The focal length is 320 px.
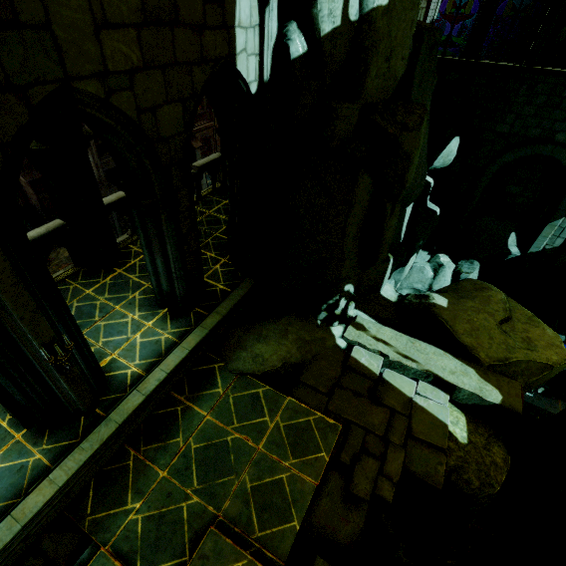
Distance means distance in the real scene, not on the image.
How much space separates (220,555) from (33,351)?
3809 mm

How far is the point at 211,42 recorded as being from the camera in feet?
16.8

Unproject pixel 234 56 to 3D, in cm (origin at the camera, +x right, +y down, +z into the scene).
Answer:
(-88, -407, 570)

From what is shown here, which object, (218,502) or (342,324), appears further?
(342,324)

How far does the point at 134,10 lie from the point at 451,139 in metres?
14.9

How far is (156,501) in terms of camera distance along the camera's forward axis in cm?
488

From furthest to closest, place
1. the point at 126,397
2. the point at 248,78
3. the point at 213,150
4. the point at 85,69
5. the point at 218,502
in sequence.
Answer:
the point at 213,150 → the point at 248,78 → the point at 126,397 → the point at 218,502 → the point at 85,69

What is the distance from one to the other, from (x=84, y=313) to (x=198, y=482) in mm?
4589

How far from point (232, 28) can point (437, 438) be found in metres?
8.19

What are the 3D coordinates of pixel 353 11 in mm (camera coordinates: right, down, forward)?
(1284, -5015, 5925)

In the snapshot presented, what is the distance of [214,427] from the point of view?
5814 mm

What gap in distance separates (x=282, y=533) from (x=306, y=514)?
1.49ft

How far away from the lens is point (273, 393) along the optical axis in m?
6.44

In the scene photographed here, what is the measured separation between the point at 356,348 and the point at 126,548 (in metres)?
5.41

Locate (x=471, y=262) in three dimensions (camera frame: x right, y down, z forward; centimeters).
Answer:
(1028, -110, 1776)

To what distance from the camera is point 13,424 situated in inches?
209

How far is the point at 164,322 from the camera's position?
7192 mm

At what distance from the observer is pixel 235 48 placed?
5.65 metres

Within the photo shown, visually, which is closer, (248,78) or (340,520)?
(340,520)

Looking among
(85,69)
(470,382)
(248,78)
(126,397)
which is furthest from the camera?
(470,382)

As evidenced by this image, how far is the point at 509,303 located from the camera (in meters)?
8.58

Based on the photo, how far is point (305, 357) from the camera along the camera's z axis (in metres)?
7.19

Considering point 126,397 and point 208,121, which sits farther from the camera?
point 208,121
